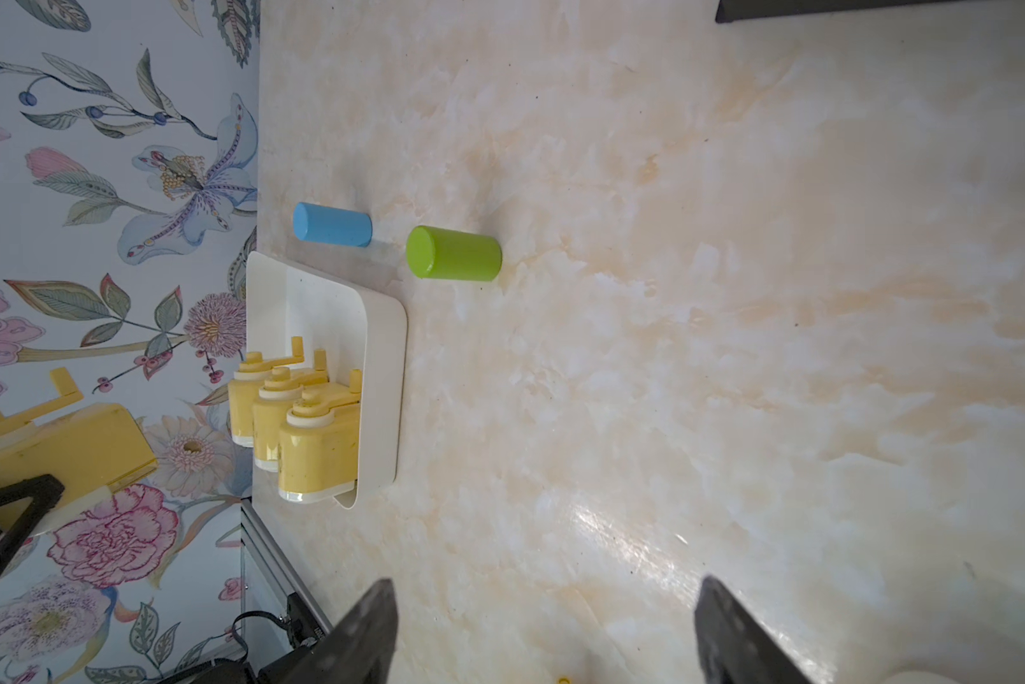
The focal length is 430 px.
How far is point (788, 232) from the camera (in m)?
0.187
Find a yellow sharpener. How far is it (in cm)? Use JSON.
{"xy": [90, 447], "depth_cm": 31.0}
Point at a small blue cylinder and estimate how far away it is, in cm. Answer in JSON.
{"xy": [323, 224], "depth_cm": 35.9}
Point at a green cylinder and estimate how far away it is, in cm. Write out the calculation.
Pixel: (455, 255)
Opposite edges: (406, 251), (501, 256)
Apparent size = sqrt((501 - 406)^2 + (256 - 251)^2) = 95 px
Actual size ≈ 6.1 cm
Distance = focal length * actual size / apparent size = 430 * 6.1 / 95 = 27.6 cm
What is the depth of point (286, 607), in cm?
60.2
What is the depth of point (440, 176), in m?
0.328
